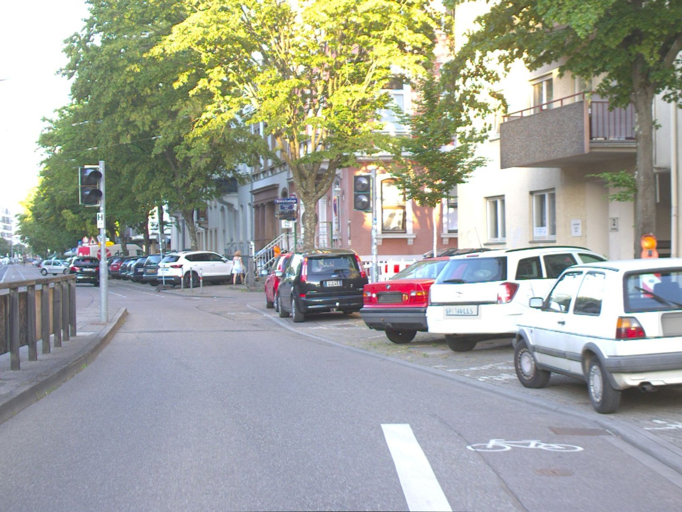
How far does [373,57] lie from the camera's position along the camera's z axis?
4515 centimetres

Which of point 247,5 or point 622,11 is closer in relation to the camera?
point 622,11

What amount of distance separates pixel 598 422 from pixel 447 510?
5.18m

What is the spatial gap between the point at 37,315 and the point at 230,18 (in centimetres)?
2151

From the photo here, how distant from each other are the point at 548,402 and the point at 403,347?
27.5ft

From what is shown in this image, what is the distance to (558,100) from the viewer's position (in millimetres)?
35839

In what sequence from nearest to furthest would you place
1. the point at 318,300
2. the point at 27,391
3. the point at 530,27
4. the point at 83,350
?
1. the point at 27,391
2. the point at 83,350
3. the point at 530,27
4. the point at 318,300

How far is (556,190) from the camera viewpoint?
117 feet

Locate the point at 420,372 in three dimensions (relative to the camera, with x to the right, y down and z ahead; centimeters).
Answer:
(104, 152, 1920)

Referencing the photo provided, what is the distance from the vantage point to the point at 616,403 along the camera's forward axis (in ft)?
44.9

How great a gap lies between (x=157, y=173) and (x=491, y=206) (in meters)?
29.1

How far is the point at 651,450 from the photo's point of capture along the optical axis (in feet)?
38.0

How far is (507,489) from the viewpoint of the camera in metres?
9.70

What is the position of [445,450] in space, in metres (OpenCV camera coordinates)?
(0.83, 1.54, 11.66)

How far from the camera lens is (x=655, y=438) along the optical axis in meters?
12.2

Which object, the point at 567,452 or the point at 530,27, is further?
the point at 530,27

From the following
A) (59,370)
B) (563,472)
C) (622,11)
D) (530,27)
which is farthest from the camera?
(530,27)

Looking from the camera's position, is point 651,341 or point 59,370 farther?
point 59,370

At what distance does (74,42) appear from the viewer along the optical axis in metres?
67.3

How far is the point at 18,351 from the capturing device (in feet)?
55.8

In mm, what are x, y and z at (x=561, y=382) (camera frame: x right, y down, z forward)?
(2493, 1422, 16527)

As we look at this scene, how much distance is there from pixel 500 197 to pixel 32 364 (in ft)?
78.2

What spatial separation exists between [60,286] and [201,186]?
4814 cm
